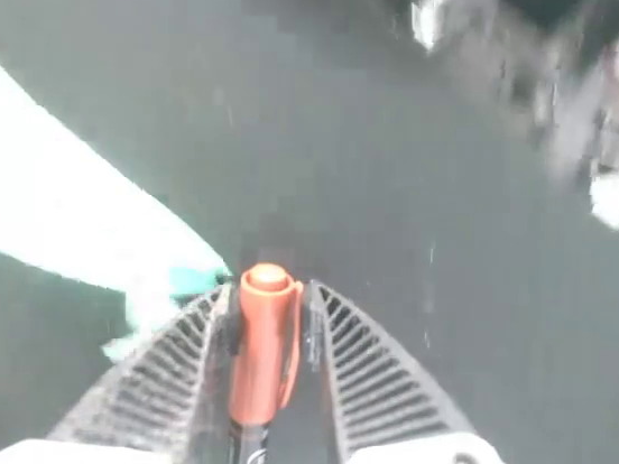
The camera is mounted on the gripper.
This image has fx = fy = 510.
- Compared with the point at <227, 206>, is the point at <311, 28> closer to the camera? True or false?
= false
- Given 60 cm, is the point at <62, 111> nearer the camera than that? True or false?
= true
- Tell me how far it is between the point at <62, 111> and the point at <227, 206>. Use centimetres. Leave out the unit.
= 14
- Which sits closer to the camera, the point at <422, 107> or the point at <158, 154>, in this frame?
= point at <158, 154>
- Estimate depth: the point at <89, 17>. Use centimetres. Leave out the unit.
= 41
- How far back from the lens is the point at <164, 36>? Use centimetres. Leave out the unit.
= 42
- What's the as-the-crow-flies distance from the point at <311, 28> to the point at <158, 154>? Use centimetres. Leave out the unit.
= 19
